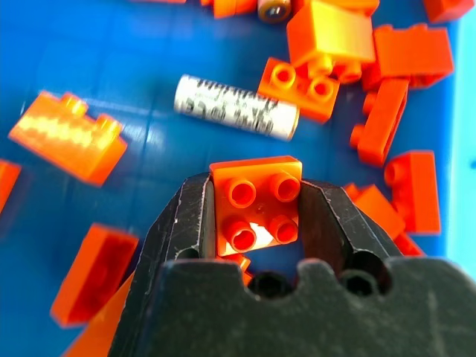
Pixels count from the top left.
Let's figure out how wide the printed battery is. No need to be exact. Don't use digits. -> fourteen millimetres
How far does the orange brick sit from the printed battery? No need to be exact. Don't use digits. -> thirty-five millimetres
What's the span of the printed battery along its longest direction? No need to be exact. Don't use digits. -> forty-six millimetres
